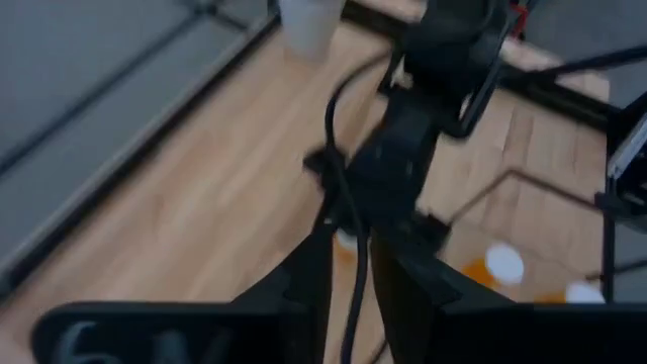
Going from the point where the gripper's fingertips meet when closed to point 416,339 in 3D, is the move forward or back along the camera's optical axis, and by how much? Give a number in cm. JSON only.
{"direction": "back", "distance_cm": 4.0}

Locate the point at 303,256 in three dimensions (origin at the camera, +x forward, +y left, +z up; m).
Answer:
(0.079, 0.005, -0.017)

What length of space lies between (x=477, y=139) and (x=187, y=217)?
1.760 ft

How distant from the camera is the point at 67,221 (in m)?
0.442

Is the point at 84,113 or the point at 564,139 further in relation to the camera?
the point at 84,113

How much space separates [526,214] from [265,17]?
2.113ft

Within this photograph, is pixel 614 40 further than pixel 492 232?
Yes

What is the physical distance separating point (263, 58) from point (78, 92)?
1409 mm

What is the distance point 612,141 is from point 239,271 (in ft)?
2.527

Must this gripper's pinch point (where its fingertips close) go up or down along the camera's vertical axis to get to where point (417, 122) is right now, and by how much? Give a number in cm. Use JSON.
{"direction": "up", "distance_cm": 6.7}

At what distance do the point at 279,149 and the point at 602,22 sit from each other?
308.3cm

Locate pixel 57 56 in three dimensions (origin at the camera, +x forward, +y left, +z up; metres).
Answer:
(1.649, 1.368, 0.657)

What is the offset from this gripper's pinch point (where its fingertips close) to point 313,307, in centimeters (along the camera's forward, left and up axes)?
(-5.1, 1.2, -0.3)

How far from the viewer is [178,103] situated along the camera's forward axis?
0.558 m

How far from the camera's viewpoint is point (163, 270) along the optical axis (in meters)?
0.439

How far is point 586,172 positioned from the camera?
2.054 ft

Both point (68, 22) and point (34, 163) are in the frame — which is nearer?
point (34, 163)

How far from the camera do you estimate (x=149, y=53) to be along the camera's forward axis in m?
1.749

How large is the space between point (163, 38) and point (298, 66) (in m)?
1.547

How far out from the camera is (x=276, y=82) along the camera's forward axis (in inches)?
24.91

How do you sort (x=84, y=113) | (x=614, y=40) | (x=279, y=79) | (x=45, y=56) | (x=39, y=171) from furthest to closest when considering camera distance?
(x=614, y=40) > (x=45, y=56) > (x=84, y=113) > (x=39, y=171) > (x=279, y=79)

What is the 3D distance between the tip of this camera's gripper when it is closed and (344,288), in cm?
37.2

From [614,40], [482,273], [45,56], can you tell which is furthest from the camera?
[614,40]

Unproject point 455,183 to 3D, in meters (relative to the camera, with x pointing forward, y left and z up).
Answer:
(0.572, -0.227, 0.003)

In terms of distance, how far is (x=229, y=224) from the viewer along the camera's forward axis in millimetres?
483

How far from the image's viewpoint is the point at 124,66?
1.682m

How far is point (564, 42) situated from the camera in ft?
7.367
